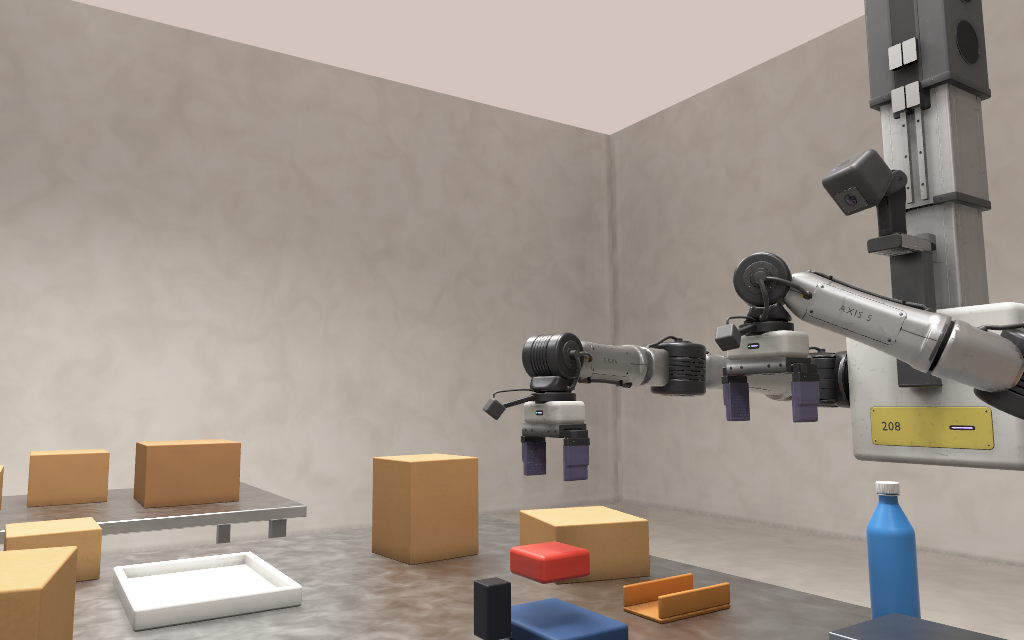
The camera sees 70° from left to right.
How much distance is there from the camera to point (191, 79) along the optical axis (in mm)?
6632

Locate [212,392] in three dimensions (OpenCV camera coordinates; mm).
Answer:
(-2649, 641, 6465)

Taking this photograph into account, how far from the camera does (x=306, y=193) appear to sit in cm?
711.2

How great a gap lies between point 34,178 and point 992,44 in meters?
7.593

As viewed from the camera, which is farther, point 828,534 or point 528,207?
point 528,207

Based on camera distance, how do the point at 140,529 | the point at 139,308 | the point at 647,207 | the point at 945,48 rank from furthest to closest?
the point at 647,207, the point at 139,308, the point at 140,529, the point at 945,48

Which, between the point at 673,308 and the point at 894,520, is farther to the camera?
the point at 673,308

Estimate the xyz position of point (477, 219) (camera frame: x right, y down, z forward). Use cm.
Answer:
(-38.5, -112.1, 815.3)

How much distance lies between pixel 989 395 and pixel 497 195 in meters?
7.651

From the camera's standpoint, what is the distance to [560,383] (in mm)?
1097

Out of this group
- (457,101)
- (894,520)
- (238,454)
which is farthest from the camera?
(457,101)

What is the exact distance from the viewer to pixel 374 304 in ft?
24.221

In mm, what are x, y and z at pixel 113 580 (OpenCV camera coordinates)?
(-763, 499, 1400)

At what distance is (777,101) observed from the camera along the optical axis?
722.5 centimetres

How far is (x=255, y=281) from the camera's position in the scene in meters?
6.763

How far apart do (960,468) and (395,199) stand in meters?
5.615

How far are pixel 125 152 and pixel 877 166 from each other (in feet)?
21.330

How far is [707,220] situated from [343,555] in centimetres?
690.4

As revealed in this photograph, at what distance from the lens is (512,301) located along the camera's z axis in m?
8.300

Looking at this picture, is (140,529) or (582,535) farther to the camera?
(140,529)

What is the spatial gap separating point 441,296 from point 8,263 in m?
3.816

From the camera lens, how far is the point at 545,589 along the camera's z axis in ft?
4.452

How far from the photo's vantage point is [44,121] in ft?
19.587
